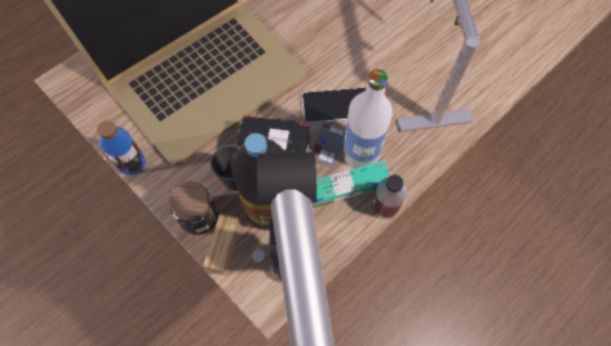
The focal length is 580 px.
If I'm looking through this camera, how far away is the bottle at (389,196)?
A: 1.3 feet
B: 2.1 feet
C: 3.4 feet
C
depth from camera for the phone at (328,105)
A: 4.0 feet
B: 8.1 feet
A
Checking: how far is the spot at pixel (352,189) from the card at (328,146)?
A: 0.4 feet
B: 0.6 feet
C: 0.2 feet
D: 1.1 feet
A
Estimate depth: the card at (328,146).
A: 7.0 feet
B: 12.7 feet
C: 3.9 feet
D: 23.0 feet
C
How far is the laptop at (175,39) from me, looking through this camera?
A: 4.1 feet
B: 7.3 feet
A
How much distance separates the camera from the spot at pixel (7,158)?
A: 3.9 feet
B: 6.5 feet
B
What's the distance to the spot at pixel (100,27) from the camera position?
A: 3.8 feet
B: 2.5 feet
A
distance camera the spot at pixel (198,275)
A: 3.3 feet
B: 0.9 feet
C: 6.1 feet
D: 1.7 feet
C
